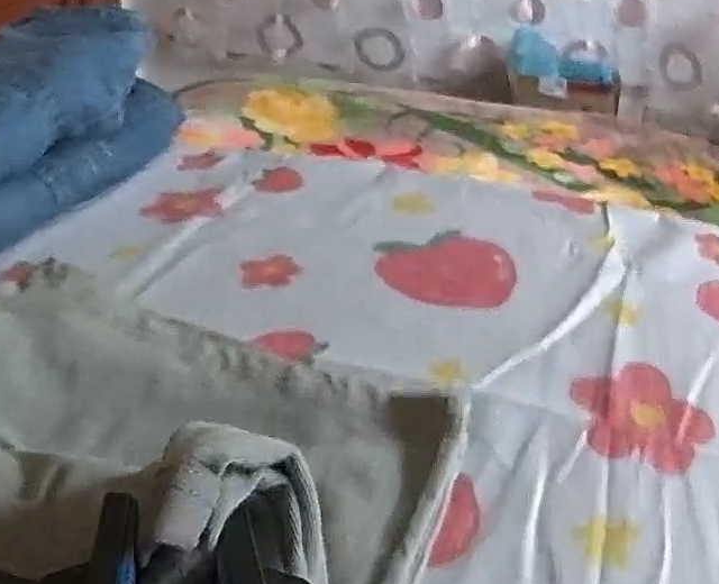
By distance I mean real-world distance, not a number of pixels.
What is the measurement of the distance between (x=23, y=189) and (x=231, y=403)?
0.720ft

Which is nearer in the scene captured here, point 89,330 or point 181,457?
point 181,457

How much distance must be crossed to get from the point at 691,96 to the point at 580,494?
1941mm

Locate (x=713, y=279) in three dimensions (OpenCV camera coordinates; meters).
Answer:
(0.213, -0.010, 0.373)

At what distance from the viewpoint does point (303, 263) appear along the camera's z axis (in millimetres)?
373

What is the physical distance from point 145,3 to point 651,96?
5.452 feet

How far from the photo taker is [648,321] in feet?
1.104

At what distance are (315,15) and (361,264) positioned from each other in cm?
189.3

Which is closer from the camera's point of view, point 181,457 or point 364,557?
point 181,457

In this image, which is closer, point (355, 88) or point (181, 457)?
point (181, 457)

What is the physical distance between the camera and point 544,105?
5.777ft

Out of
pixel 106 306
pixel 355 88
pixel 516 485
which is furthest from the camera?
pixel 355 88

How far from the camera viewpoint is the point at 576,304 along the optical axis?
0.346 m

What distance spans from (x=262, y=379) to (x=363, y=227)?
0.156m

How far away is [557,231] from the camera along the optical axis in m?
0.411

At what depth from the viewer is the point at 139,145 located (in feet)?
1.570

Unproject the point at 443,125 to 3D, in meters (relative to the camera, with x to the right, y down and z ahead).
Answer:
(0.173, -0.322, 1.334)

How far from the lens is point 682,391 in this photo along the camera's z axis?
29.3cm

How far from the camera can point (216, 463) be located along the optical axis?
11.3 cm

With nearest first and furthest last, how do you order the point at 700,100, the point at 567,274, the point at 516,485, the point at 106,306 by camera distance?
the point at 516,485 → the point at 106,306 → the point at 567,274 → the point at 700,100

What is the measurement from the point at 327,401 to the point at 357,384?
0.014 meters

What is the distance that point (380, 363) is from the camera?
30.4cm

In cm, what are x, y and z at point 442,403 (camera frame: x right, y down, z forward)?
(3.2, 4.1, 26.1)
